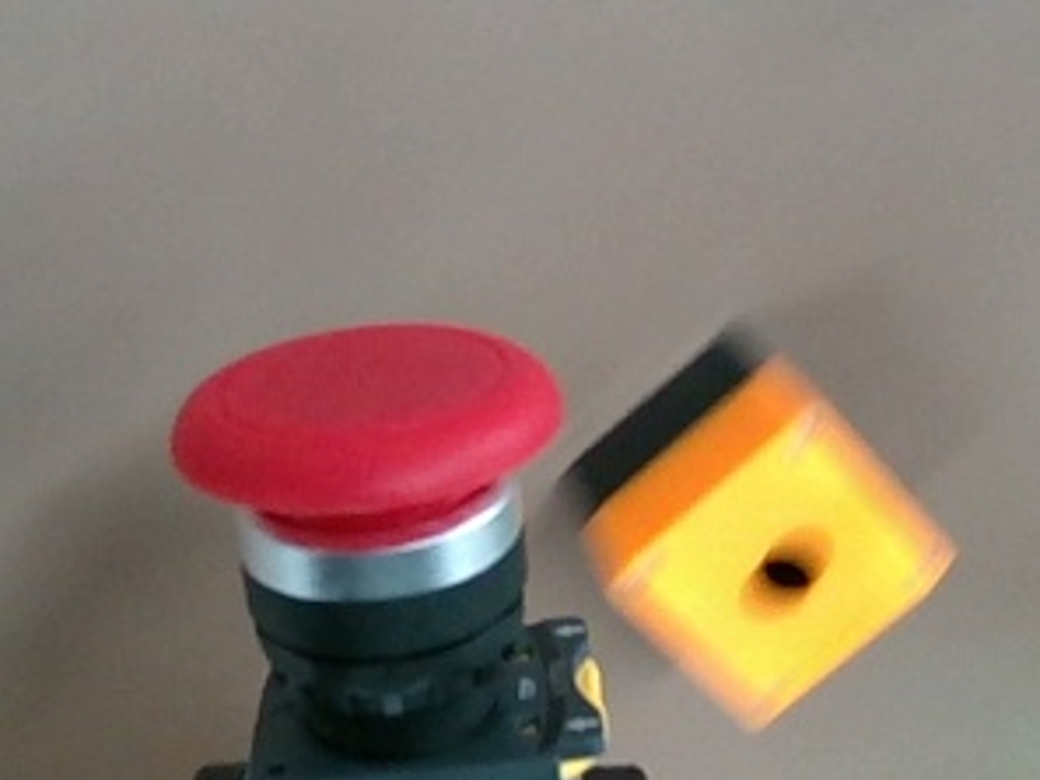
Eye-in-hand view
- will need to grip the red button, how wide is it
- Roughly 0.038 meters.
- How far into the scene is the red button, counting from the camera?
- Roughly 0.131 meters.
